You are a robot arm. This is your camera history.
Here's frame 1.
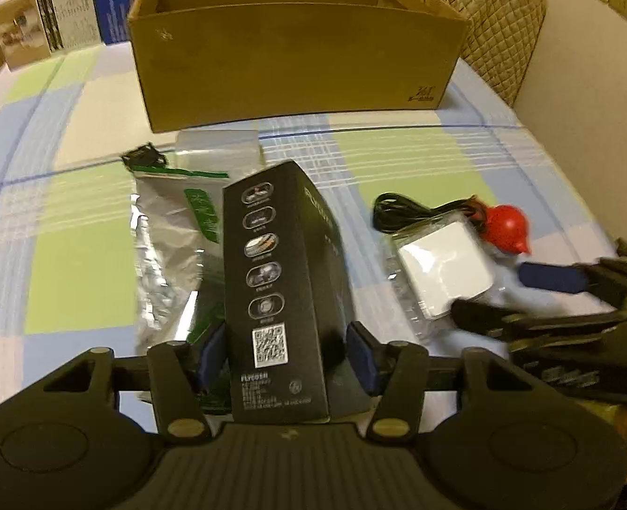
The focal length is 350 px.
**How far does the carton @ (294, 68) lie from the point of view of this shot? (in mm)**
About 293 millimeters.

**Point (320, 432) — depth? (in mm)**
I'd estimate 61 millimeters.

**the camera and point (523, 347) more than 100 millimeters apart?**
yes

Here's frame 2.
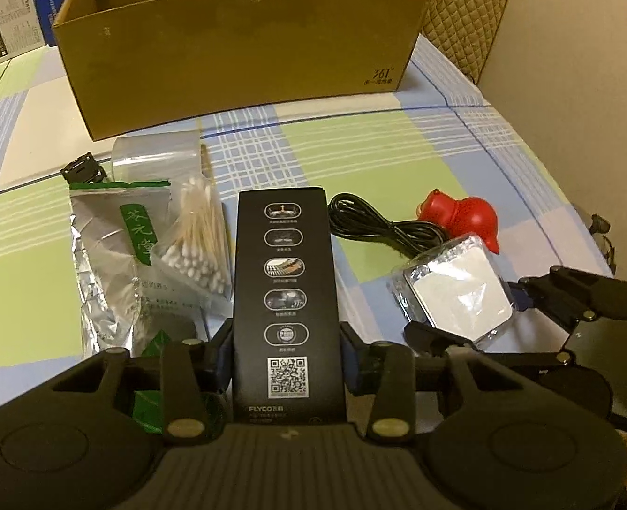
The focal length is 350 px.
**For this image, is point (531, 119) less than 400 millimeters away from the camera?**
no

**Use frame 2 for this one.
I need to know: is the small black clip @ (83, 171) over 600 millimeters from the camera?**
no

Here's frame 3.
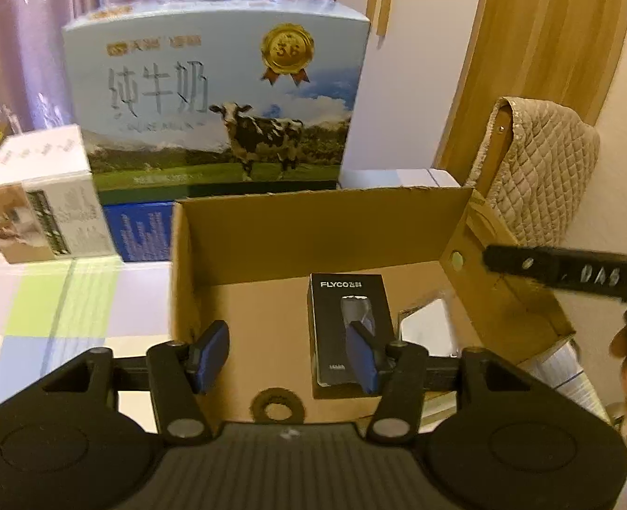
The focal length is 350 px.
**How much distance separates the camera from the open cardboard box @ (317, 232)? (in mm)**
369 millimeters, roughly.

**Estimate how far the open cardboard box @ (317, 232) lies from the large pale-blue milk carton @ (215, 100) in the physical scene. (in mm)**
It's about 169 millimeters.

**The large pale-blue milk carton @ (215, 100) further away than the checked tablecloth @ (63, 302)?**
no

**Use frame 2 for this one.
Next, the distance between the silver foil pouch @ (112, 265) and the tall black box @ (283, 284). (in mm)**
Estimated: 114 millimeters.

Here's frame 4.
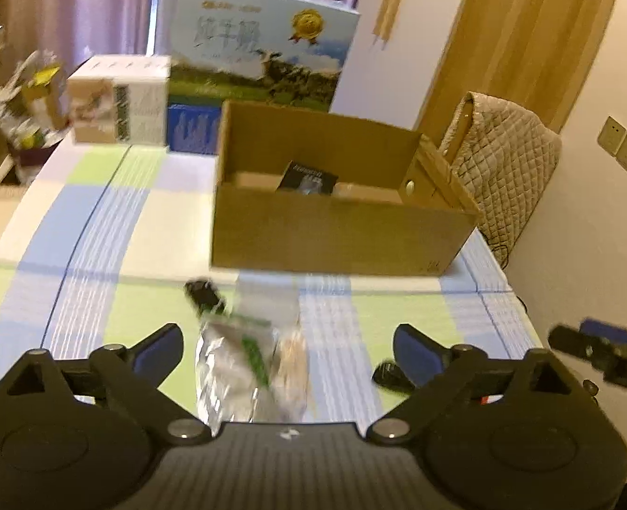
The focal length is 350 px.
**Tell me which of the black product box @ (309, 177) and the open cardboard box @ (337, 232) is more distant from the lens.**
It's the black product box.

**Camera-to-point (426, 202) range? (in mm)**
550 millimeters, roughly.

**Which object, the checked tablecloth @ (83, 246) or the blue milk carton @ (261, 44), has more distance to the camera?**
The blue milk carton is deeper.

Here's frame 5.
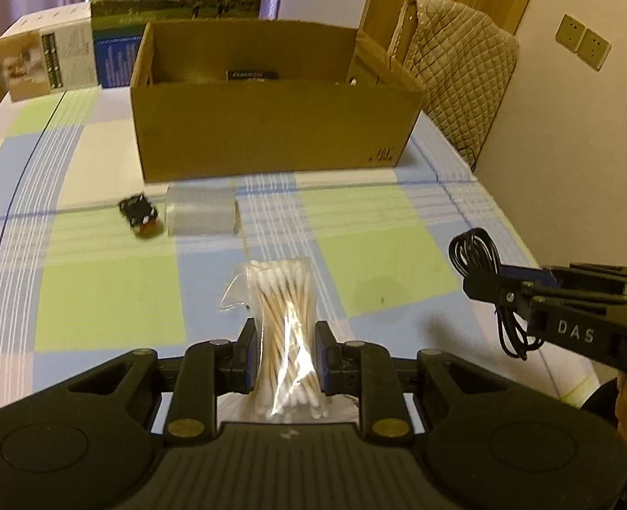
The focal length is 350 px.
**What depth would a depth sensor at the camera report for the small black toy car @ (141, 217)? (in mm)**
Close to 317 millimeters.

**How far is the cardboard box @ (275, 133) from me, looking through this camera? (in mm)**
Roughly 366 millimeters.

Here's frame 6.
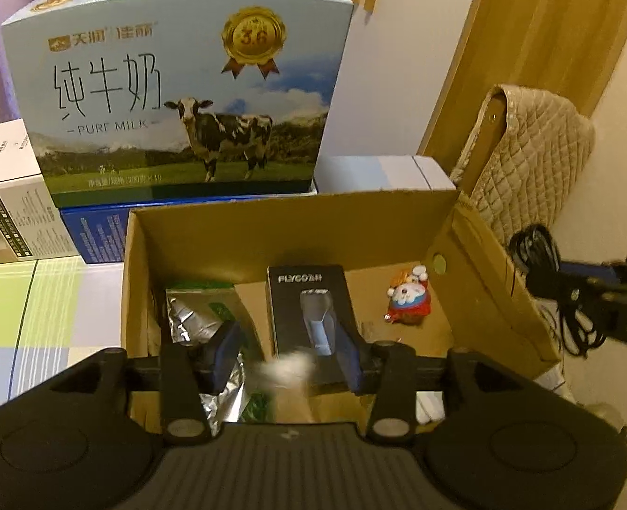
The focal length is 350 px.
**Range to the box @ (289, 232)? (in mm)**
331 millimeters.

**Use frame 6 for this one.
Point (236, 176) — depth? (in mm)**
Close to 319 millimeters.

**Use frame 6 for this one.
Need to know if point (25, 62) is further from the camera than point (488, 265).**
no

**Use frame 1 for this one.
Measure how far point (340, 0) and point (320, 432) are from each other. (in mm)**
It comes to 541 millimeters.

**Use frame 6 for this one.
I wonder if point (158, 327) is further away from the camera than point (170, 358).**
yes

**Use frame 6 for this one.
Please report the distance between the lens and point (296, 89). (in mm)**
It's 261 millimeters away.

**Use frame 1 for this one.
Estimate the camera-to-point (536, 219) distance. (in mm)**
It's 322 millimeters away.

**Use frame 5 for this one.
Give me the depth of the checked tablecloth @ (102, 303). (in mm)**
Somewhere near 276 millimeters.

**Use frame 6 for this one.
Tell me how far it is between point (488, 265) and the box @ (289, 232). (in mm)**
That's roughly 205 millimeters.

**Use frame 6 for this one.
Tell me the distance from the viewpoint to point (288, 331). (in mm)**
Point (288, 331) sits about 313 millimeters away.

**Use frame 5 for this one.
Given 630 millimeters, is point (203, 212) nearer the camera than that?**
yes

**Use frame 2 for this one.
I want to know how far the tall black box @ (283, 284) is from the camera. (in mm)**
Somewhere near 142 millimeters.

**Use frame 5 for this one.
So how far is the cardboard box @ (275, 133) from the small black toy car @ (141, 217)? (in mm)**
roughly 169 millimeters

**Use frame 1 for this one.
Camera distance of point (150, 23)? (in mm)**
Approximately 209 millimeters.

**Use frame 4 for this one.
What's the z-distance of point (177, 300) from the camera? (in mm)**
Looks like 373 millimeters.

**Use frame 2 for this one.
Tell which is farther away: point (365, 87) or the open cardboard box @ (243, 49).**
Farther: point (365, 87)

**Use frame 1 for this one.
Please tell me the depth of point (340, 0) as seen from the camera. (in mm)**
Somewhere near 414 millimeters.

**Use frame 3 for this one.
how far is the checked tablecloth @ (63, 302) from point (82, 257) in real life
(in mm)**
I'd say 70 millimeters.

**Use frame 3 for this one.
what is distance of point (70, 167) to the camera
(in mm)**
It's 308 millimeters away.

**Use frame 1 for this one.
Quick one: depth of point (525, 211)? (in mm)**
It's 327 millimeters away.

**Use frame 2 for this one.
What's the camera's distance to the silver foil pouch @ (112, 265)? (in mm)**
About 183 millimeters.

